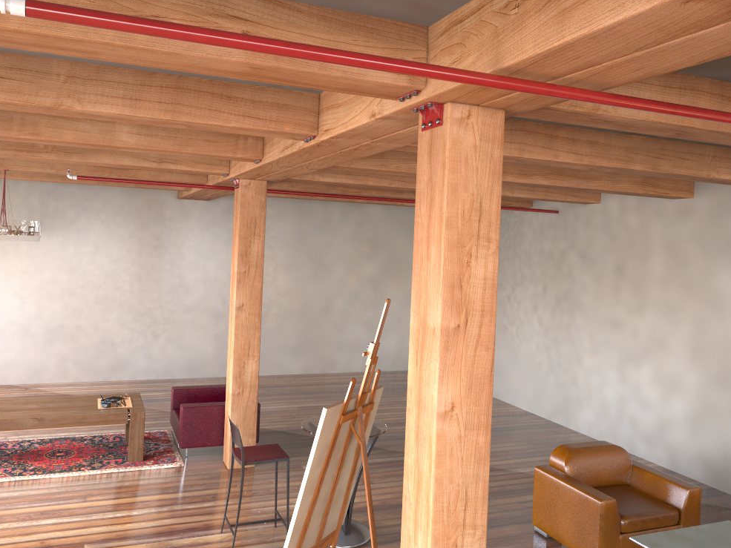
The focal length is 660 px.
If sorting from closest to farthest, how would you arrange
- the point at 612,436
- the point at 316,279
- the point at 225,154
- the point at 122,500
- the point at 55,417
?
the point at 225,154 < the point at 122,500 < the point at 55,417 < the point at 612,436 < the point at 316,279

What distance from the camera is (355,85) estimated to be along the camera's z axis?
2791 mm

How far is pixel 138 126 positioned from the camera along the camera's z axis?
510cm

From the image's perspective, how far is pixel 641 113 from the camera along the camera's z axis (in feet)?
10.7

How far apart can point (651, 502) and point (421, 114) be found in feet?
13.8

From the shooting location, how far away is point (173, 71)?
3.72 m

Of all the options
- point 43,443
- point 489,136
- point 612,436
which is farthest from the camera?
point 612,436

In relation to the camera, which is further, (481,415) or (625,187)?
(625,187)

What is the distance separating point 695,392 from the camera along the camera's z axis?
290 inches

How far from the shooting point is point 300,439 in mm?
8213

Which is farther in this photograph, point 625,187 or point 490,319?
point 625,187

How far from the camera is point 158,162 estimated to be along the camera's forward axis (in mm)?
6570

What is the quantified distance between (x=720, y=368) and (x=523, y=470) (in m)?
2.37

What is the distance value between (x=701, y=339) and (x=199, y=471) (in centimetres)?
561

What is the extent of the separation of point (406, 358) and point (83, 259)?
618 centimetres

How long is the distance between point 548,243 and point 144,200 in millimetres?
6578

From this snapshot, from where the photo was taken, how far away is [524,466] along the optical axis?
7.57 meters

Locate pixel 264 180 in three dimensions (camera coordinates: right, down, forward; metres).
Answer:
(-1.08, -1.00, 7.00)

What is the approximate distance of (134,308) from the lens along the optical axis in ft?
36.1

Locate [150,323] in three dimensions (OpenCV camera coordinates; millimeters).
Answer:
(-3636, 837, 11125)

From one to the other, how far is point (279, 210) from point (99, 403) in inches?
213

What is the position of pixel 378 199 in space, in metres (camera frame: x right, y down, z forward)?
(0.16, -0.97, 8.44)

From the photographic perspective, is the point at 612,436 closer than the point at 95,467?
No
